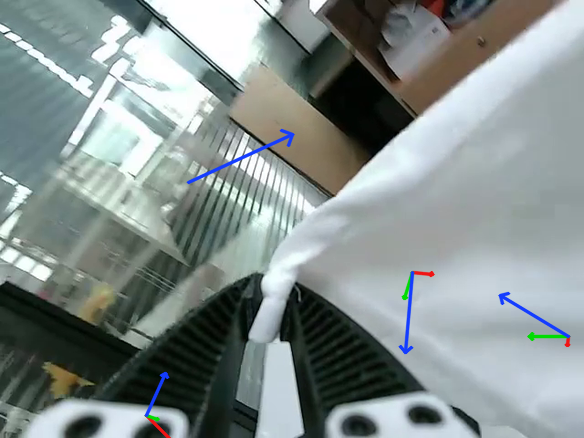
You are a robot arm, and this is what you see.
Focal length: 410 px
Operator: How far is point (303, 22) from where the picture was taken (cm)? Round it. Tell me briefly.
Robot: I'd say 239 cm.
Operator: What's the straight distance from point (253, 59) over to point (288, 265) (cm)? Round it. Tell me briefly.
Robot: It's about 232 cm.
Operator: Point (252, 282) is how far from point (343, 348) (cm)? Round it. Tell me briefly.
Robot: Roughly 4 cm in a straight line.
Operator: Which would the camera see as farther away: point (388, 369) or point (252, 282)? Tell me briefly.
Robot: Point (252, 282) sits farther back.
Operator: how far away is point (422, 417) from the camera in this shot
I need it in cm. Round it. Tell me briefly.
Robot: It's about 8 cm away.
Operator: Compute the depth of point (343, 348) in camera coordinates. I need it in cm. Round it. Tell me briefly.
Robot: It's about 9 cm away.
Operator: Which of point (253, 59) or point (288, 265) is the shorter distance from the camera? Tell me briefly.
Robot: Point (288, 265), I think.
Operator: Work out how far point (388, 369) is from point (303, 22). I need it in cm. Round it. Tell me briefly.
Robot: roughly 258 cm
